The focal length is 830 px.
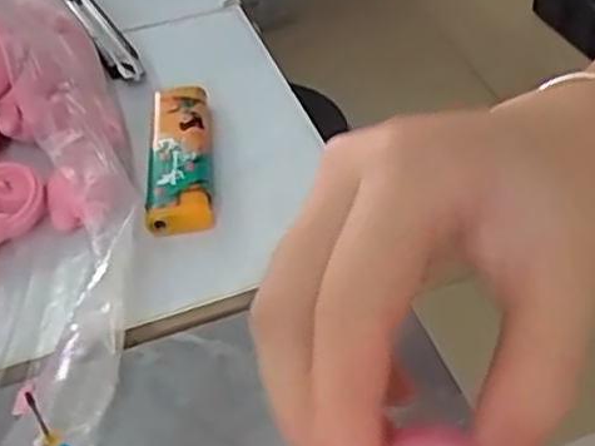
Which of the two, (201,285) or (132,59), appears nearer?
(201,285)

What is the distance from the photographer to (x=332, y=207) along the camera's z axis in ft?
0.636

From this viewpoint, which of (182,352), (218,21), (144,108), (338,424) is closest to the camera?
(338,424)

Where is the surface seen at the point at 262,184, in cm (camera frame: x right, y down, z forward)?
(-1.3, -1.4, 31.9)

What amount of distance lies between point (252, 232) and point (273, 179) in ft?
0.095

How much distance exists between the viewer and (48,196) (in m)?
0.305

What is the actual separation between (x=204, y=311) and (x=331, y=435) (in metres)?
0.116

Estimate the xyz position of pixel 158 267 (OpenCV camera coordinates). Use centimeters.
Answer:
(-4.8, 1.5, 28.7)

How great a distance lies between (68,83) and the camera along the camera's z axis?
0.327 meters

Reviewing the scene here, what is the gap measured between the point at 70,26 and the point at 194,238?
12.4cm

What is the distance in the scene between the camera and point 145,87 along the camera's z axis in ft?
1.208

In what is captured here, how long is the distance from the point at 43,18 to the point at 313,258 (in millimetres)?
215

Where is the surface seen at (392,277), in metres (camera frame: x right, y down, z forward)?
(0.020, 0.012, 0.176)

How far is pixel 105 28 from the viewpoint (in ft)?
1.281

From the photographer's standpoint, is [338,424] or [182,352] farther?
[182,352]

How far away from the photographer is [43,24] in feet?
1.138

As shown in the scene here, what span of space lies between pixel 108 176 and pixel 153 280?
0.140 ft

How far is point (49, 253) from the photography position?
30.2 cm

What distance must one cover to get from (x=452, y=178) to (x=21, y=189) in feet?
0.605

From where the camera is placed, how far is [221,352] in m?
0.262

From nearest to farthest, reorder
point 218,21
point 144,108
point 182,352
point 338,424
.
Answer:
point 338,424, point 182,352, point 144,108, point 218,21

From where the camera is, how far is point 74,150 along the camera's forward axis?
30.0 centimetres
